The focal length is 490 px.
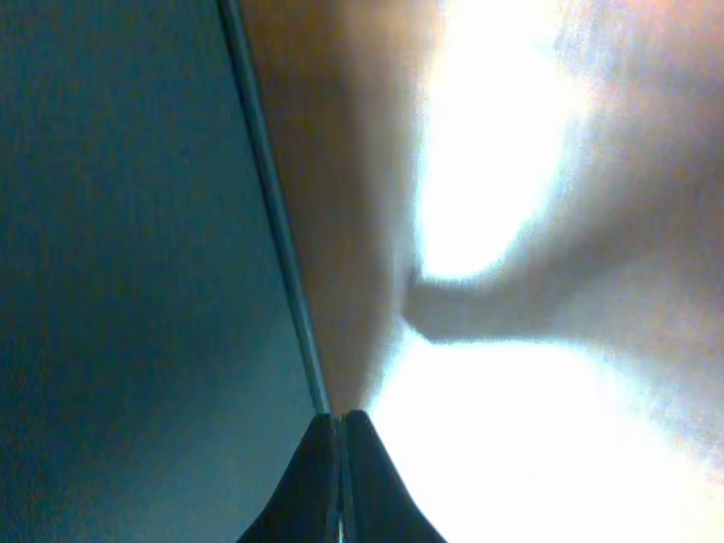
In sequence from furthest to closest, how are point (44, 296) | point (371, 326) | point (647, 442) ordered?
point (371, 326)
point (647, 442)
point (44, 296)

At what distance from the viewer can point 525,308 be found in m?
0.090

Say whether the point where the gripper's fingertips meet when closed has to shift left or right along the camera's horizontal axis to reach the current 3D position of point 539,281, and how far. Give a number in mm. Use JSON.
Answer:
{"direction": "right", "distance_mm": 36}

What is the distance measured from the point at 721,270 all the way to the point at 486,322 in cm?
3.7

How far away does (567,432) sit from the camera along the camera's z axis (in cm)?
9.7

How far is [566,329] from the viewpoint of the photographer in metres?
0.088

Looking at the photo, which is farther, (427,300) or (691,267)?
(427,300)

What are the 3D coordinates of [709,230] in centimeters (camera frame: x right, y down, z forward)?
(4.8, -0.6, 7.1)

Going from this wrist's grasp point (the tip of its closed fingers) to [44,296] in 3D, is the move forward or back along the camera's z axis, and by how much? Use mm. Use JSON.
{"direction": "back", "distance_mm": 32}

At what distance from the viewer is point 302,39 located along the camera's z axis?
0.090 metres

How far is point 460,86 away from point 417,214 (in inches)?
0.96

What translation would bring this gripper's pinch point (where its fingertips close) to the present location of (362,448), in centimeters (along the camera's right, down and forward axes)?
(0.6, -0.7, -1.9)

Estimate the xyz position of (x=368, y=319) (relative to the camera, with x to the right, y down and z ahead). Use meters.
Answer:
(0.001, 0.011, 0.111)

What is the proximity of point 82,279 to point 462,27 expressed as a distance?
6.8 cm

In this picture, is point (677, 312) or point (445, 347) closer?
point (677, 312)

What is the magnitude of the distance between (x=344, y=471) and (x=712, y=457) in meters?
0.061

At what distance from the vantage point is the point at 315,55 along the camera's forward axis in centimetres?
8.9

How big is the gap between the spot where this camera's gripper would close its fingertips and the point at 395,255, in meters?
0.040

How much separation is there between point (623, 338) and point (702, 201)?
1.00 inches

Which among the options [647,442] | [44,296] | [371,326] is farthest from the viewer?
[371,326]

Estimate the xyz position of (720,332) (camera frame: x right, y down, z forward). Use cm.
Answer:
(5.3, 0.9, 7.6)

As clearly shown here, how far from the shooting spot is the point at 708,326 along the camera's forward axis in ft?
0.250

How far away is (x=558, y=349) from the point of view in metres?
0.090

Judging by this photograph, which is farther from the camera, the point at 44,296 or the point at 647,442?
the point at 647,442

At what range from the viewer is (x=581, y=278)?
83 millimetres

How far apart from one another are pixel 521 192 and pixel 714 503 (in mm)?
64

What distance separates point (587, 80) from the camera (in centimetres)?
7.0
